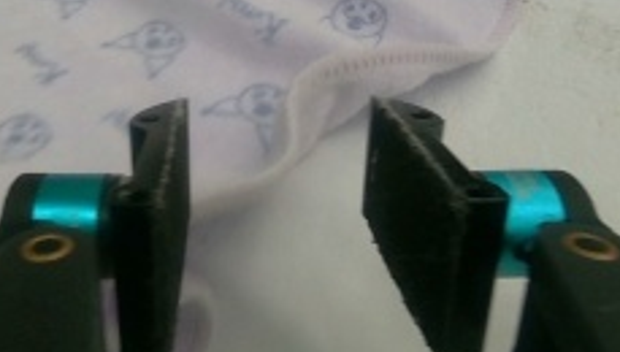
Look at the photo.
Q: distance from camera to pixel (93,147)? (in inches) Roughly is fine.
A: I'd say 7 in.
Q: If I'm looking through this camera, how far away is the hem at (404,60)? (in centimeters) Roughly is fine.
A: I'd say 18 cm.
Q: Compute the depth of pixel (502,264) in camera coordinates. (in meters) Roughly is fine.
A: About 0.08 m.
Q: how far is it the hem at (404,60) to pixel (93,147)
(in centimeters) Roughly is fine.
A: It's about 10 cm.
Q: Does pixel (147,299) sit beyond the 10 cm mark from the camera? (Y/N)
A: N
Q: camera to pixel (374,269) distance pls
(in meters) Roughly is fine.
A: That's 0.16 m.
